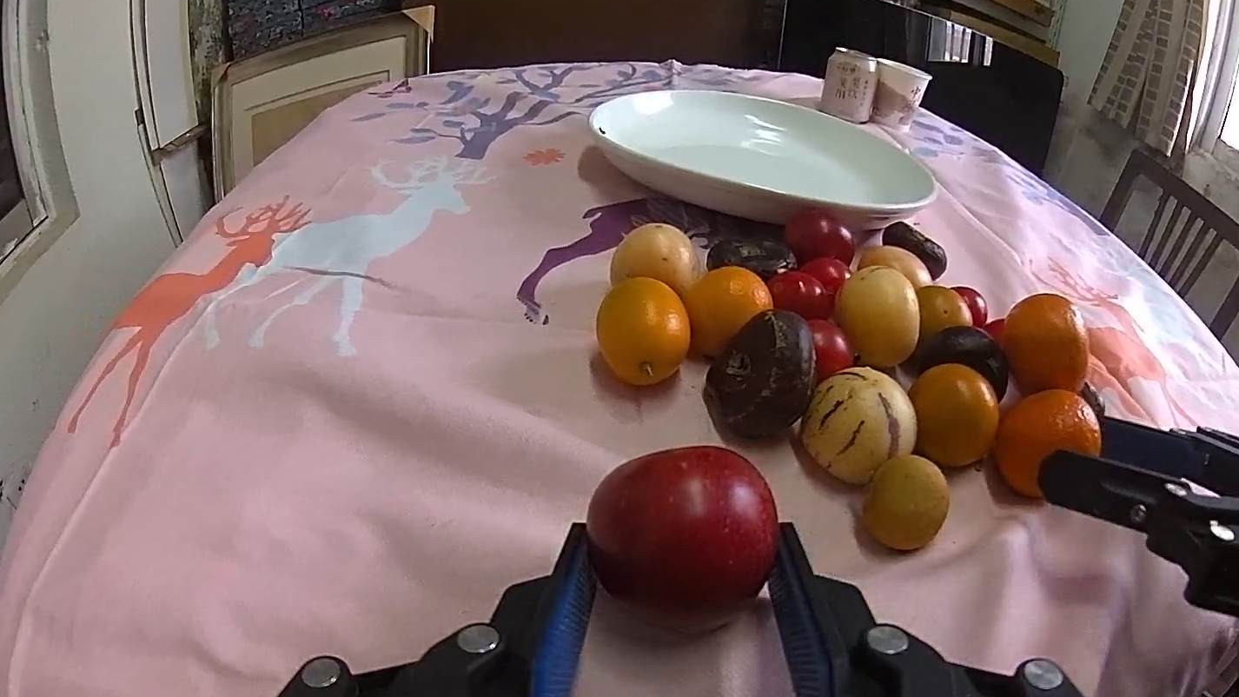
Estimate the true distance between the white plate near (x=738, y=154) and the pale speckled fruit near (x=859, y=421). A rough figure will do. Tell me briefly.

Approximately 308 millimetres.

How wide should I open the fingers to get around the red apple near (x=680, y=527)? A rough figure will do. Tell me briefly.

Roughly 39 millimetres.

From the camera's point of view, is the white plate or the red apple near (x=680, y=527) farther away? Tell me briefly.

The white plate sits farther back.

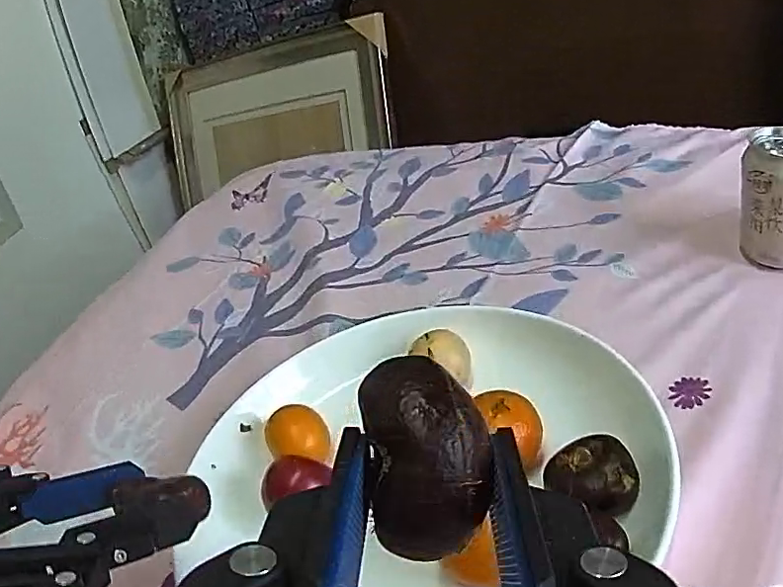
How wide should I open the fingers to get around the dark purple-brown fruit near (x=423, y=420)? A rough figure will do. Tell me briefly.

Roughly 21 millimetres.

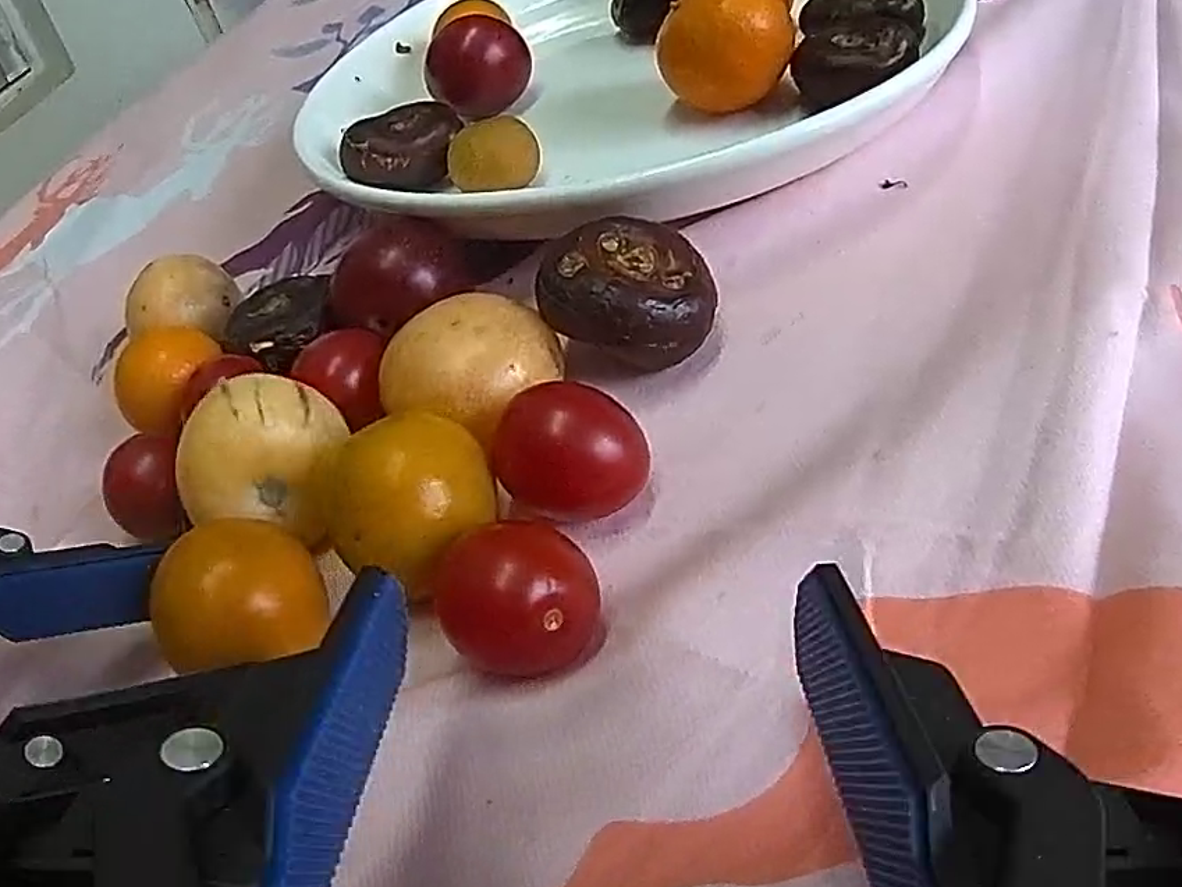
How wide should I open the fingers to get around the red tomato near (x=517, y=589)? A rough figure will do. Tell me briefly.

Roughly 29 millimetres.

